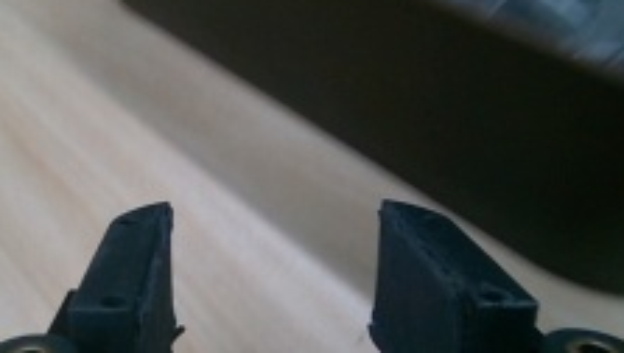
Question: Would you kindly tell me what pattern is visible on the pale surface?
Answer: Streaky wood grain

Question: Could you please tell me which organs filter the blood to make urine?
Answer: The kidneys

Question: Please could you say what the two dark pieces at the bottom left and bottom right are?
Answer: Gripper fingers

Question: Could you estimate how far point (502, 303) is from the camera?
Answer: I'd say 2.9 inches.

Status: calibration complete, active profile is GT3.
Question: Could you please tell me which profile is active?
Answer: GT3

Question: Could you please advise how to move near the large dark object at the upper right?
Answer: Slowly, without bumping its side

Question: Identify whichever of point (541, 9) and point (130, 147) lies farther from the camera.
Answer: Point (130, 147) is further.

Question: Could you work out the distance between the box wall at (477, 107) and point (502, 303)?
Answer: 2.7 inches

